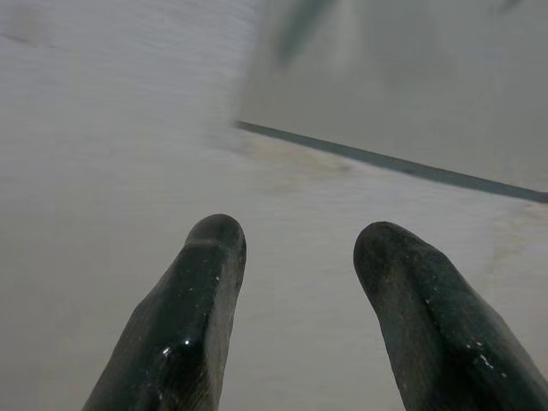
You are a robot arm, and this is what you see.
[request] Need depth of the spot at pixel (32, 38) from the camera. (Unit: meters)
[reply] 0.200 m
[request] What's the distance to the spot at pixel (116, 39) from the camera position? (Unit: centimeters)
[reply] 20.2 cm
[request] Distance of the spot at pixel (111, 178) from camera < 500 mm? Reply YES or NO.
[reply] YES
